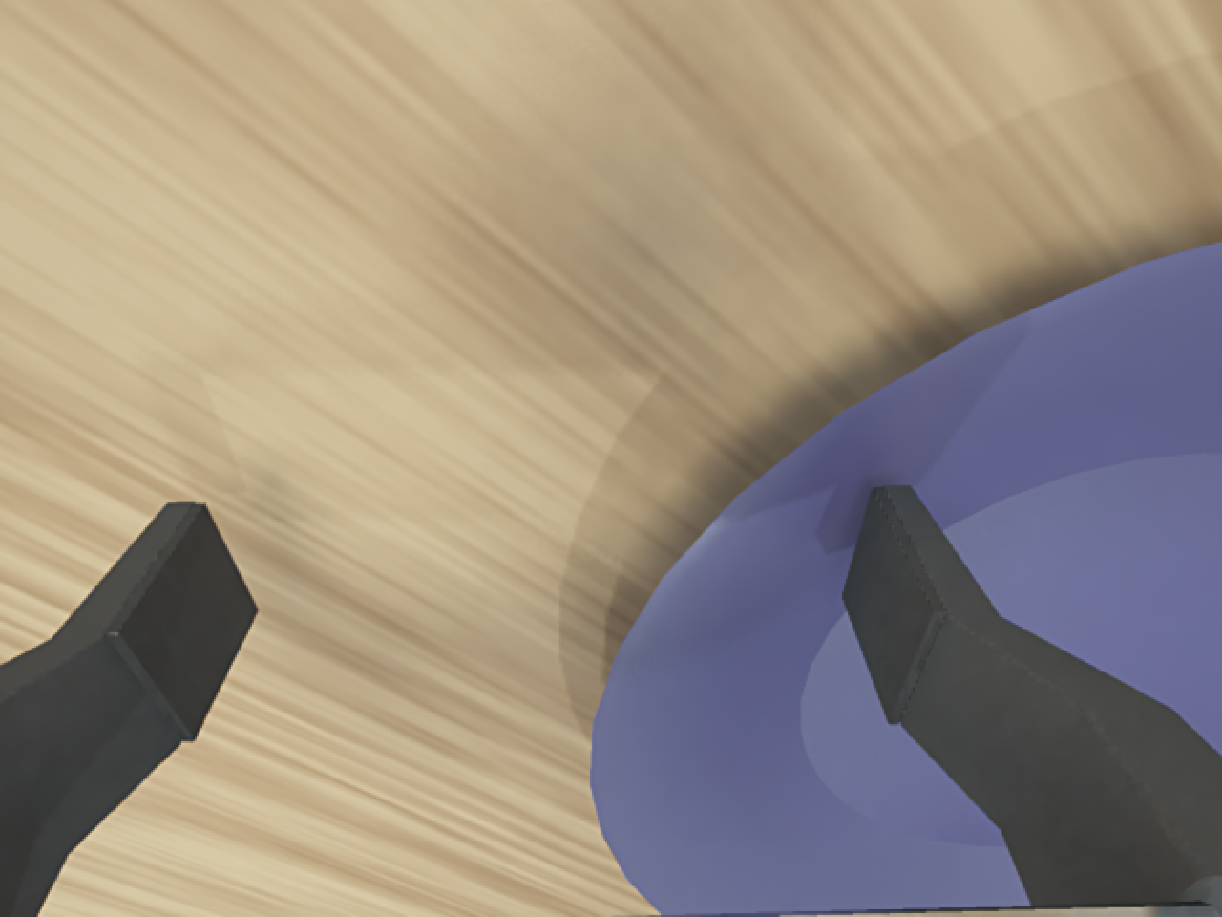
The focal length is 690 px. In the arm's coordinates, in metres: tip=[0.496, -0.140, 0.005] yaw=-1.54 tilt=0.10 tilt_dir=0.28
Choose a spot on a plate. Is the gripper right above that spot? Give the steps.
Plate: pixel (1045, 520)
Where the gripper would land: (555, 481)
Error right in the image ≈ 0.087 m
Error up in the image ≈ -0.007 m
Image right, in the arm's axes = (cos(yaw), sin(yaw)) = (cos(-1.54), sin(-1.54)) = (0.031, -1.000)
Image up, in the arm's axes = (-sin(yaw), cos(yaw)) = (1.000, 0.031)
Move = error right * image right + error up * image up = 0.087 * (0.031, -1.000) + (-0.007) * (1.000, 0.031) = (-0.004, -0.087) m
New position = tip + move = (0.496, -0.140) + (-0.004, -0.087) = (0.492, -0.227) m
Length of the move = sqrt((-0.004)^2 + (-0.087)^2) = 0.087 m
Lined up (within 0.02 m)? 0.087 >= 0.02, so no
